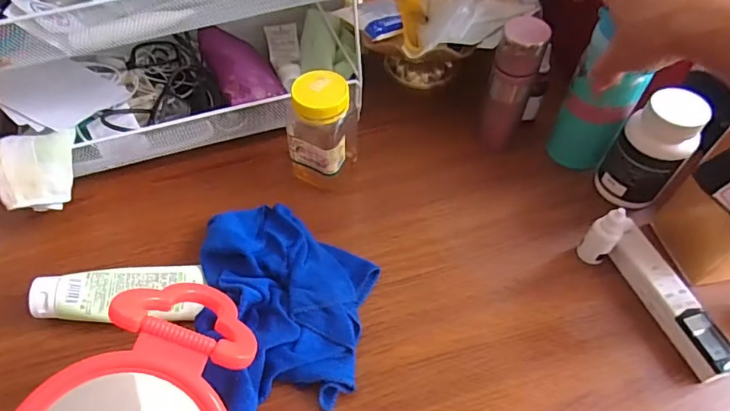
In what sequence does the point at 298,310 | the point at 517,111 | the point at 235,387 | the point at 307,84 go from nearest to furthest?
the point at 235,387 < the point at 298,310 < the point at 307,84 < the point at 517,111

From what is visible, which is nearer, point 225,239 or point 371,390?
point 371,390

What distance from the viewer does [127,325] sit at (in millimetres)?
332

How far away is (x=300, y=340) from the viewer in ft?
1.362

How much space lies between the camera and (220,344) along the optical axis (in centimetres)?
34.9

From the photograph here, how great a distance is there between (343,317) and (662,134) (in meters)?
0.329

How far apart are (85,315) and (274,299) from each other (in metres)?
0.168

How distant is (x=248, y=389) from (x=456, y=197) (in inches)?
11.65

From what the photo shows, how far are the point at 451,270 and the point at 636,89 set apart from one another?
0.800 ft

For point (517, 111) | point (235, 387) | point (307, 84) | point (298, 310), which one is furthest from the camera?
point (517, 111)

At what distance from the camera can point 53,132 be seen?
479mm

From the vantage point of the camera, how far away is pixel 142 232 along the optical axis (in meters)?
0.513

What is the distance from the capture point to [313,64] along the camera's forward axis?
1.980ft

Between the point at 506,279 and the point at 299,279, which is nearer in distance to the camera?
the point at 299,279

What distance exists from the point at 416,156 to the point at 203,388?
0.353 meters

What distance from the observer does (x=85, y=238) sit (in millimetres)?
501

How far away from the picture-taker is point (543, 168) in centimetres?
58.4

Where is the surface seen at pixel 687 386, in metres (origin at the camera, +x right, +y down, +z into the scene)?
(0.267, 0.151, 0.431)

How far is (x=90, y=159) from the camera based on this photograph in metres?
0.511

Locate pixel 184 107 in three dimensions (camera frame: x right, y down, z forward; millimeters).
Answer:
(-202, -110, 547)

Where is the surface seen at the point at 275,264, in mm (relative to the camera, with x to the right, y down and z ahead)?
(-83, 55, 454)

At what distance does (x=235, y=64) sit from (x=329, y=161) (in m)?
0.181
